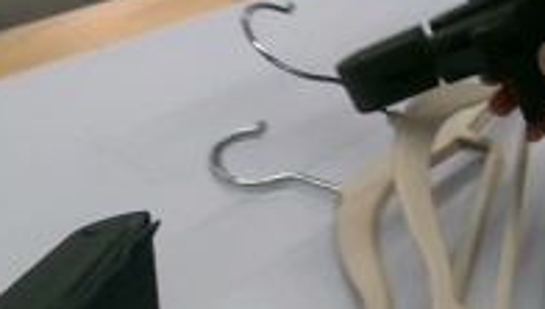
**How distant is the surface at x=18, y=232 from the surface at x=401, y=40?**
0.204 metres or so.

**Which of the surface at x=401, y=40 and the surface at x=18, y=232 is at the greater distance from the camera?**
the surface at x=18, y=232

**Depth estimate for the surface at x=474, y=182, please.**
Roughly 0.330 metres from the viewpoint.

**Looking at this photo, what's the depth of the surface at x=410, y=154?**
I'd estimate 0.275 metres.

